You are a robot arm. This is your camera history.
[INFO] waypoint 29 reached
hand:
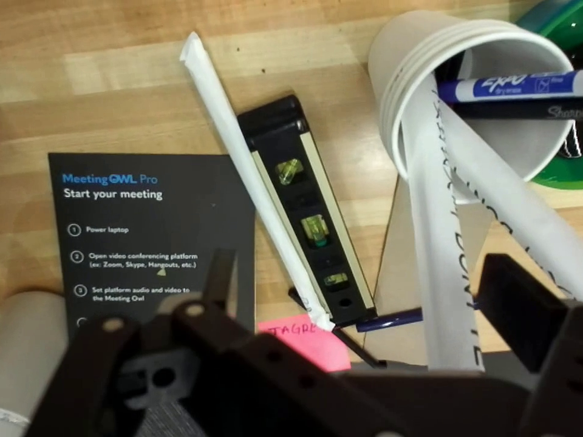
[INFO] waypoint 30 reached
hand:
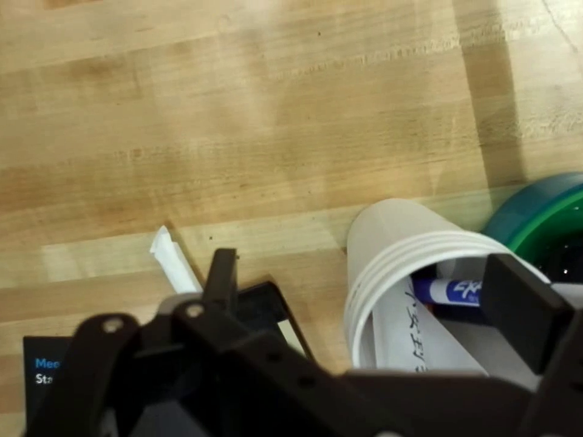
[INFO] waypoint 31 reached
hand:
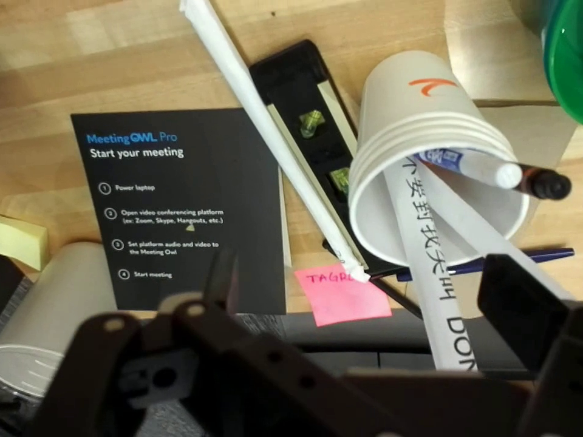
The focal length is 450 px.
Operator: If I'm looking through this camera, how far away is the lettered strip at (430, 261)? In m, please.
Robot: ~0.213 m
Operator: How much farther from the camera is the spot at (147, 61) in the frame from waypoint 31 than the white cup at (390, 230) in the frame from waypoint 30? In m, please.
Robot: 0.080 m
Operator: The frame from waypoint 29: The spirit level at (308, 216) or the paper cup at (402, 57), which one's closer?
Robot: the paper cup
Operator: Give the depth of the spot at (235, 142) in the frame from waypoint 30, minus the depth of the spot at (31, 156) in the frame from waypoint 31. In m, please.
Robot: -0.091 m
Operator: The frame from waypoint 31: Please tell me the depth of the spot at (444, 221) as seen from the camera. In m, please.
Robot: ~0.231 m
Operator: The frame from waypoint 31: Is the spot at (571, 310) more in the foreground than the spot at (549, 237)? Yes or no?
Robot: yes
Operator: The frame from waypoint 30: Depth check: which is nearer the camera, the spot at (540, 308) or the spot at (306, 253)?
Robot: the spot at (540, 308)
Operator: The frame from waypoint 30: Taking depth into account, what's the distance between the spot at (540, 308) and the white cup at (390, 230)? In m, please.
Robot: ~0.080 m
